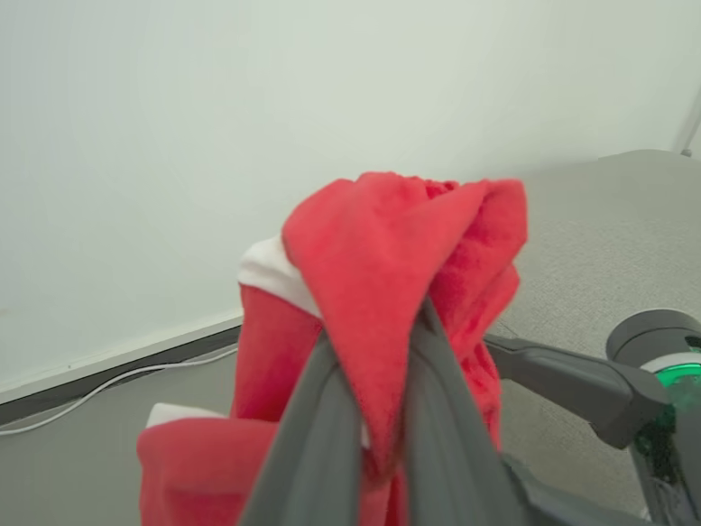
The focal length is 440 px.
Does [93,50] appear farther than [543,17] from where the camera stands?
No

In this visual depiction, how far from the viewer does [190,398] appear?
76.2 cm

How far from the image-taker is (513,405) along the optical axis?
1.602 feet

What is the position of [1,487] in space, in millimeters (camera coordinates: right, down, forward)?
(-466, 301, 602)

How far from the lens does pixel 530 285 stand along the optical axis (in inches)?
21.29

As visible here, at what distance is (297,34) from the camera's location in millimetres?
600

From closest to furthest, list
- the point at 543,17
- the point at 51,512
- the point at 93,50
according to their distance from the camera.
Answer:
the point at 93,50 < the point at 51,512 < the point at 543,17

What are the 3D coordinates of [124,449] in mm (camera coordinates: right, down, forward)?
(-336, 278, 678)

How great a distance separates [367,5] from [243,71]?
0.204 meters

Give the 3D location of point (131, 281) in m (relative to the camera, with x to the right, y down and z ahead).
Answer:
(-0.330, 0.028, 0.684)

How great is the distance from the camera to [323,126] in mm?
706

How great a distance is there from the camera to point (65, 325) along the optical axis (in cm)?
66.4

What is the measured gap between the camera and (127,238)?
643mm

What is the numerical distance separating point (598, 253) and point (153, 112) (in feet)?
2.014

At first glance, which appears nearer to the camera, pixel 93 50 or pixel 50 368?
pixel 93 50

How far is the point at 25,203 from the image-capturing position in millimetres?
539

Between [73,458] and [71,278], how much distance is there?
26.2 centimetres

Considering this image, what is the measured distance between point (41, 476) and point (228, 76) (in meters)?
0.607

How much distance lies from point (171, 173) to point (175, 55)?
0.158 metres

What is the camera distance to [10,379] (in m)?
0.661

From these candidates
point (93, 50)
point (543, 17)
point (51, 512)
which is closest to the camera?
point (93, 50)

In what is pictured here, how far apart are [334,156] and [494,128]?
375 mm

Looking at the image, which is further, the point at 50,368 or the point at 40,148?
the point at 50,368
